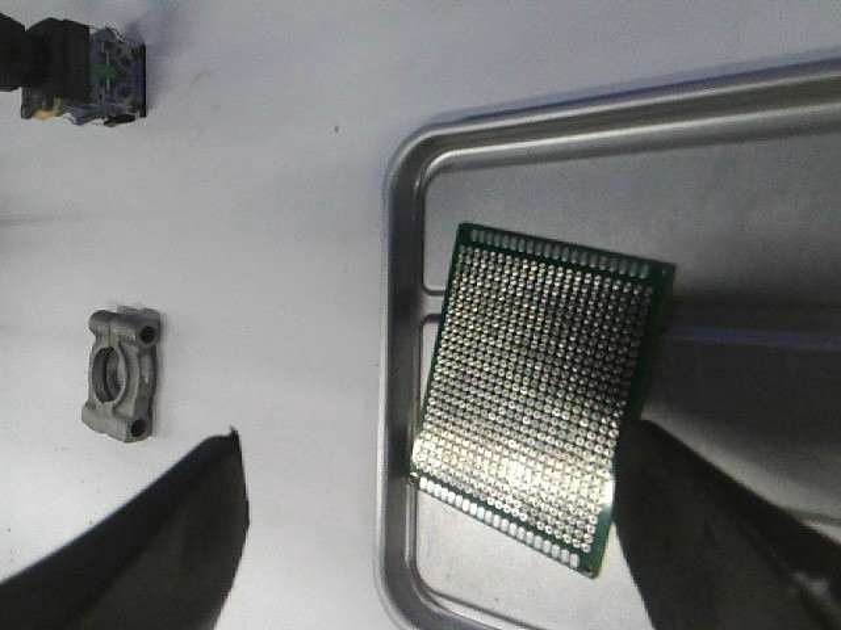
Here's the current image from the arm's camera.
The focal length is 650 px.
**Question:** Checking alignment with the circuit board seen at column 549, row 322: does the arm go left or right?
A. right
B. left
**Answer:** A

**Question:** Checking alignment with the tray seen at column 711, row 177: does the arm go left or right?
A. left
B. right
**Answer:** B

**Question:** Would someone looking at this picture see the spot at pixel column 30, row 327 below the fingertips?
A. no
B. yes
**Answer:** A

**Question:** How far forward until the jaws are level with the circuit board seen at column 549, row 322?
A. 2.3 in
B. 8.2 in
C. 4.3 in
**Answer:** A

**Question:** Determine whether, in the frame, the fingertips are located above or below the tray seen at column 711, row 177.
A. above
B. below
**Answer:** B

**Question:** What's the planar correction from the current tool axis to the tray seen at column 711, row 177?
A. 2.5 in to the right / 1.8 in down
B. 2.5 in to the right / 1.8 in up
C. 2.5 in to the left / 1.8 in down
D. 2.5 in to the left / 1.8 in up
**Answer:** B

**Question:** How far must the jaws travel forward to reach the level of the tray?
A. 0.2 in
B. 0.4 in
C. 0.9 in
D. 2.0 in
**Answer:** D

